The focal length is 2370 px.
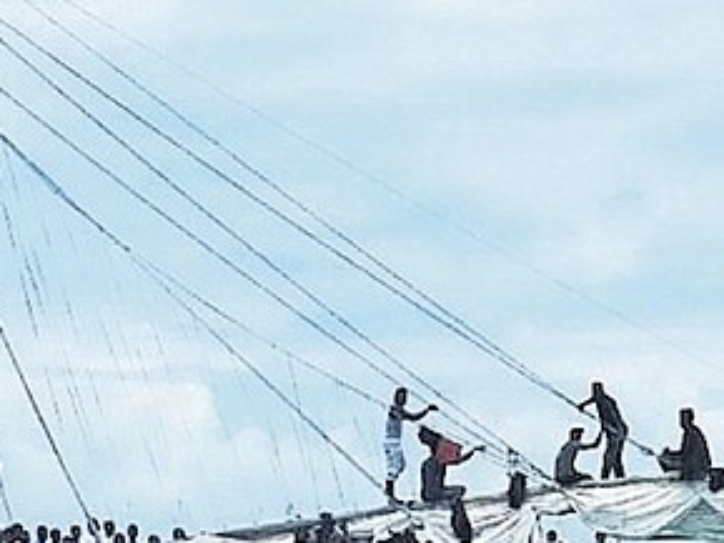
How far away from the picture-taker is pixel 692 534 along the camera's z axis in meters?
32.4

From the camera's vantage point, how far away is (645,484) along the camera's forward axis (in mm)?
32703

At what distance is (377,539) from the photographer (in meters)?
35.3

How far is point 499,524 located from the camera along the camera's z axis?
34690mm

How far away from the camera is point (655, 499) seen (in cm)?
3255

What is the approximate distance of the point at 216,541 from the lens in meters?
35.0
